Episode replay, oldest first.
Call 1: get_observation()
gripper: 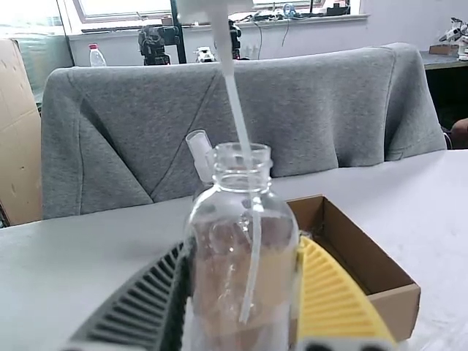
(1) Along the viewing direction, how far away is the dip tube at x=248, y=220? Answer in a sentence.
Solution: From the viewpoint of this photo, the dip tube at x=248, y=220 is 0.100 m away.
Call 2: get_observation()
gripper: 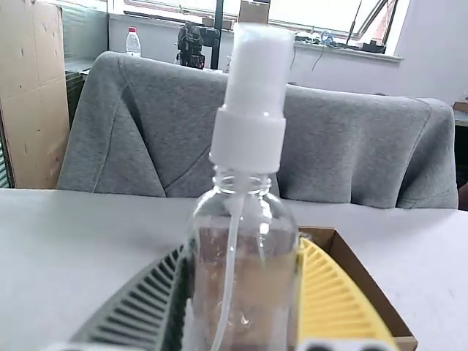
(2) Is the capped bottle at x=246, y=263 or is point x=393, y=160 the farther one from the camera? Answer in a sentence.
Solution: Looking at the capped bottle at x=246, y=263 and point x=393, y=160, the one further back is point x=393, y=160.
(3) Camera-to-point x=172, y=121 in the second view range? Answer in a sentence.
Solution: In camera coordinates, point x=172, y=121 in the second view has a depth of 0.398 m.
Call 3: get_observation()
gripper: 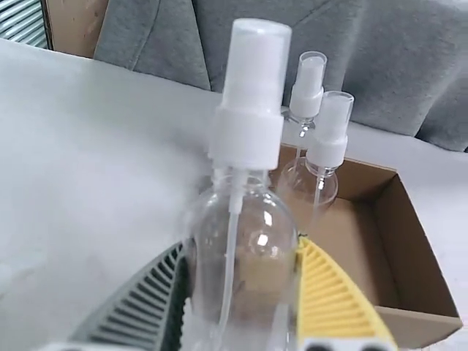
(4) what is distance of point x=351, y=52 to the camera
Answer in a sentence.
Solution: The distance between the camera and point x=351, y=52 comes out to 0.357 m.
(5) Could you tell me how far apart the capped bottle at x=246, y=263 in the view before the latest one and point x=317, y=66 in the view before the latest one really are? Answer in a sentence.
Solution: The real-world distance between the capped bottle at x=246, y=263 in the view before the latest one and point x=317, y=66 in the view before the latest one is approximately 2.369 m.
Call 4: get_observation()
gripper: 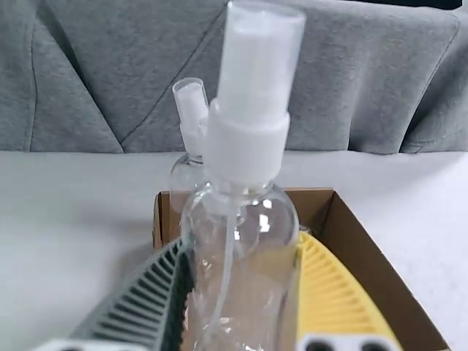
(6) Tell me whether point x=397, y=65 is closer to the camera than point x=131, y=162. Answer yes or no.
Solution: Yes.
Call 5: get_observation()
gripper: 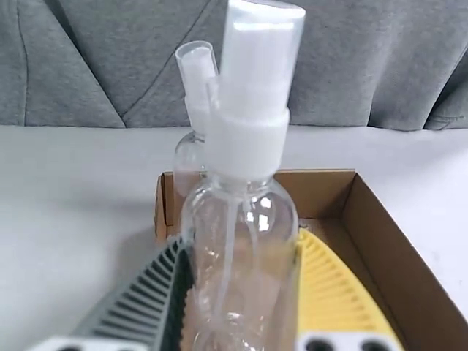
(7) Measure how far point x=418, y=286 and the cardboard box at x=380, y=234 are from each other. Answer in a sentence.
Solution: From point x=418, y=286 to the cardboard box at x=380, y=234 it is 0.041 m.
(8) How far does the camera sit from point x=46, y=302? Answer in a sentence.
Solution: In this image, the depth of point x=46, y=302 is roughly 0.222 m.
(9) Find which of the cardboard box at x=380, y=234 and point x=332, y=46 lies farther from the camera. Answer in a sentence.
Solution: Of the cardboard box at x=380, y=234 and point x=332, y=46, the one farther from the camera is point x=332, y=46.
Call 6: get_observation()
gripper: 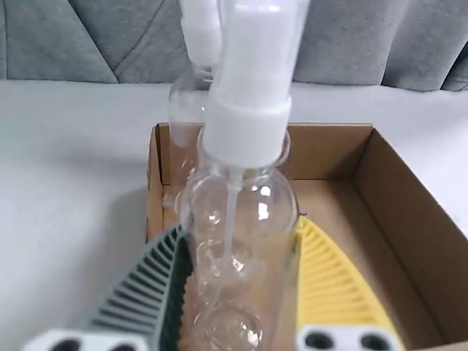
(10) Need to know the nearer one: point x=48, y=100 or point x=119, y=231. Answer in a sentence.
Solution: From the camera's viewpoint, the closer of point x=48, y=100 and point x=119, y=231 is point x=119, y=231.
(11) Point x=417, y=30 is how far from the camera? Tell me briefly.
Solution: The camera is separated from point x=417, y=30 by 0.376 m.
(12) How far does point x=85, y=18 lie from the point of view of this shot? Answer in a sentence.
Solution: Relative to the camera, point x=85, y=18 sits at a depth of 0.368 m.
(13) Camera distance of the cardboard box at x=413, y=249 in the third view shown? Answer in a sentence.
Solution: The estimated depth of the cardboard box at x=413, y=249 in the third view shown from the camera is 0.272 m.
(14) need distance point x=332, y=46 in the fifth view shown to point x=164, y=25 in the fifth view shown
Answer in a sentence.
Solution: The estimated distance from point x=164, y=25 in the fifth view shown to point x=332, y=46 in the fifth view shown is 0.155 m.
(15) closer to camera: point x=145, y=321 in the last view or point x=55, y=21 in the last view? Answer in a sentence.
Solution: From the camera's viewpoint, the closer of point x=145, y=321 in the last view and point x=55, y=21 in the last view is point x=145, y=321 in the last view.
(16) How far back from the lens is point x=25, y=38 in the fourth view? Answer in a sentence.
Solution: Point x=25, y=38 in the fourth view lies at roughly 0.278 m from the camera.
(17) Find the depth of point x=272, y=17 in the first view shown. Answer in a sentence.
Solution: Point x=272, y=17 in the first view shown has a depth from the camera of 1.983 m.
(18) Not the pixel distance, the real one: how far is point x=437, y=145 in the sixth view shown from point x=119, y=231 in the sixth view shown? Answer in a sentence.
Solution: The vector from point x=437, y=145 in the sixth view shown to point x=119, y=231 in the sixth view shown has a length of 0.323 m.
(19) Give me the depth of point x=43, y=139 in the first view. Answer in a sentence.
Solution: The z-distance from the camera to point x=43, y=139 in the first view is 0.382 m.
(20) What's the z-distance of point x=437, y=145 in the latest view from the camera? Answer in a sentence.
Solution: Along the camera's viewing axis, point x=437, y=145 in the latest view is 0.348 m out.
